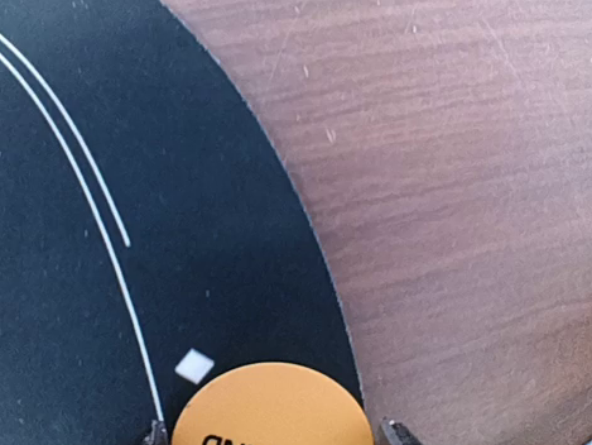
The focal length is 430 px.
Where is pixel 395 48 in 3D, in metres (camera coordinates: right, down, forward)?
(0.034, -0.059, 0.135)

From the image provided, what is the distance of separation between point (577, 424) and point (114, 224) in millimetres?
157

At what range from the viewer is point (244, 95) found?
122mm

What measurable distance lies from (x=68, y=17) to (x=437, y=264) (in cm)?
14.2

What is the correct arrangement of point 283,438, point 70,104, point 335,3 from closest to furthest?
point 283,438, point 70,104, point 335,3

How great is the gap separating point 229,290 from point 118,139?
52 millimetres

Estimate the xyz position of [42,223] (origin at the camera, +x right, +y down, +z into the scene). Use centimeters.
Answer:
(-6.8, 0.0, 10.2)

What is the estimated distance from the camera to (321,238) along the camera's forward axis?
0.11 metres

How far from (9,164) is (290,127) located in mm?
84

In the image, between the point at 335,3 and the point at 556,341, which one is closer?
the point at 556,341

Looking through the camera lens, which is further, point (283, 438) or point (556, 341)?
point (556, 341)

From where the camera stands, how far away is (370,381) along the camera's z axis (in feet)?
0.35

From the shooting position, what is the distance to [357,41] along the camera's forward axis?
0.438 feet

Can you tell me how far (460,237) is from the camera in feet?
0.40

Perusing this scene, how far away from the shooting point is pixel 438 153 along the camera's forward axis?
0.416ft

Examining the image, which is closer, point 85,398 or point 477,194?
point 85,398

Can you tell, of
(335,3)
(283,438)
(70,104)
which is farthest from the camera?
(335,3)

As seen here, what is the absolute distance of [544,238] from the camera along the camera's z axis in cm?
12.5

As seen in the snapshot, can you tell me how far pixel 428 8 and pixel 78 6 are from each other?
4.98 inches

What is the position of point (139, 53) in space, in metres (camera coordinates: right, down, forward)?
(-0.048, -0.052, 0.119)

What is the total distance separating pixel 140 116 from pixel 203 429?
85 millimetres

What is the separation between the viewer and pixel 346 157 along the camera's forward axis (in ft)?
0.40

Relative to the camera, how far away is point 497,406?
10.9cm
